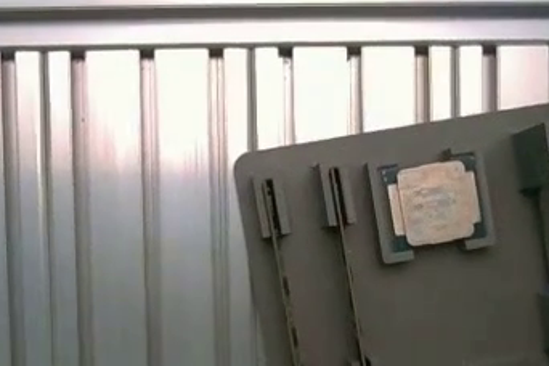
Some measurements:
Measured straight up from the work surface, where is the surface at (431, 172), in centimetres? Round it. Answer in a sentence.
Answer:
Measured up from the work surface, the surface at (431, 172) is at 2 cm.
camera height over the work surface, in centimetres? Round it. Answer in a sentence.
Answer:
The camera is 37 cm above the work surface.
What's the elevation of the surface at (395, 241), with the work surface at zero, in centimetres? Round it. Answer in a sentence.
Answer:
Relative to the work surface, the height of the surface at (395, 241) is 2 cm.
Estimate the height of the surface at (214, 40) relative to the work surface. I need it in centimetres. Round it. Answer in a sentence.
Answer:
Measured up from the work surface, the surface at (214, 40) is at 0 cm.
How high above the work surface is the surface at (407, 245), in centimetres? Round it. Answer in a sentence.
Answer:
The surface at (407, 245) is 2 cm above the work surface.
